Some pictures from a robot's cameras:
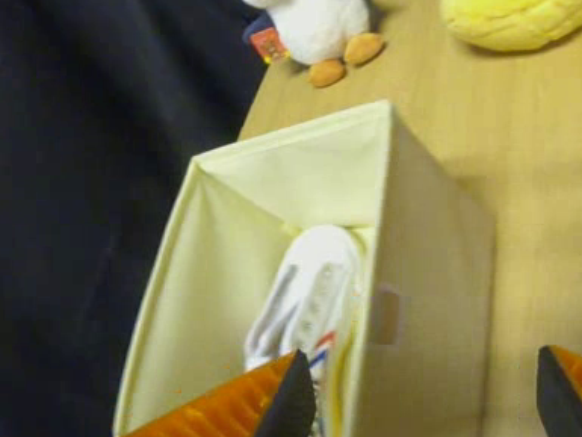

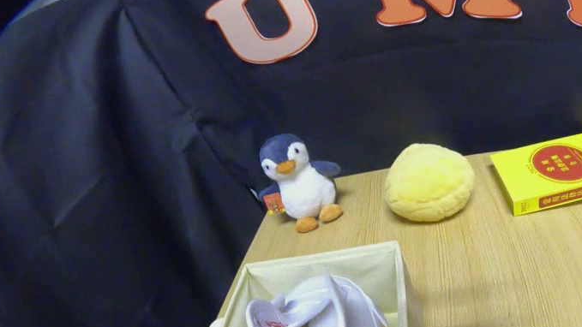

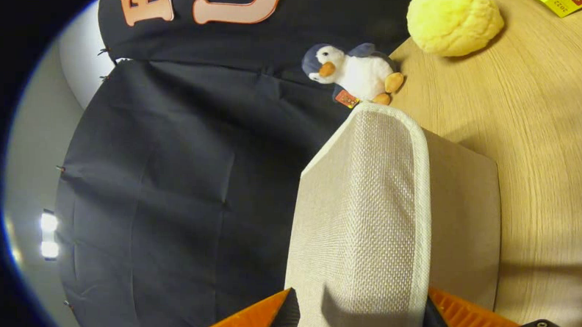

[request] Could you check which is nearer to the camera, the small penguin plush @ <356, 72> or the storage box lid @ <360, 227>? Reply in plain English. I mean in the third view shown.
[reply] For the small penguin plush @ <356, 72> versus the storage box lid @ <360, 227>, closer to the camera is the storage box lid.
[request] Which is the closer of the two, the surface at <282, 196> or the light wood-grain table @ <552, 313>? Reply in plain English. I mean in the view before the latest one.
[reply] Comparing the surface at <282, 196> and the light wood-grain table @ <552, 313>, the smaller distance from the camera belongs to the light wood-grain table @ <552, 313>.
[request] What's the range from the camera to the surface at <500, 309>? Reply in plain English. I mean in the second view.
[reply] Looking through the camera, the surface at <500, 309> is about 24.5 cm away.
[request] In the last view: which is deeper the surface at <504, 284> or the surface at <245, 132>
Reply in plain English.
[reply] Between the surface at <504, 284> and the surface at <245, 132>, the object deeper in the scene is the surface at <245, 132>.
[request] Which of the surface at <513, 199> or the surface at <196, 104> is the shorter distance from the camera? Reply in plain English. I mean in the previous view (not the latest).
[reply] Of the surface at <513, 199> and the surface at <196, 104>, the camera is closer to the surface at <513, 199>.
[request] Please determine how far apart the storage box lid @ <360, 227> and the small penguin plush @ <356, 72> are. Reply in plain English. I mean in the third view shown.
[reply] The small penguin plush @ <356, 72> lies at a distance from the storage box lid @ <360, 227> of about 44.0 cm.
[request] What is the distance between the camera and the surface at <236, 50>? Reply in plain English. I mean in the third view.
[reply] The z-distance from the camera to the surface at <236, 50> is 84.7 cm.
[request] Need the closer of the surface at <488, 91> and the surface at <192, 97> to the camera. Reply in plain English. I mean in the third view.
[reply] Between the surface at <488, 91> and the surface at <192, 97>, the lens is nearest to the surface at <488, 91>.
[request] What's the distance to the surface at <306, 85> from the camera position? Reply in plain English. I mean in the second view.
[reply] The camera is separated from the surface at <306, 85> by 75.3 cm.
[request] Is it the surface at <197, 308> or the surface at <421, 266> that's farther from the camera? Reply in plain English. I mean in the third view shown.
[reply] Between the surface at <421, 266> and the surface at <197, 308>, the one that lies farther from the camera is the surface at <197, 308>.
